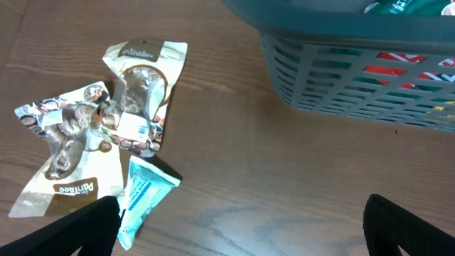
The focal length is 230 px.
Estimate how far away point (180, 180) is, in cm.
38.5
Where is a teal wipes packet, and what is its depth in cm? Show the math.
Location: (151, 184)
Edge pixels: (118, 237), (157, 167)
Span in the image = sqrt((157 - 118)**2 + (237 - 167)**2) = 80 px
Actual span ~ 11.7 cm
Distance = focal length * actual span / span in the image = 230 * 11.7 / 80 = 33.6 cm
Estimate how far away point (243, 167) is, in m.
0.375
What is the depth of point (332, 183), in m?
0.350
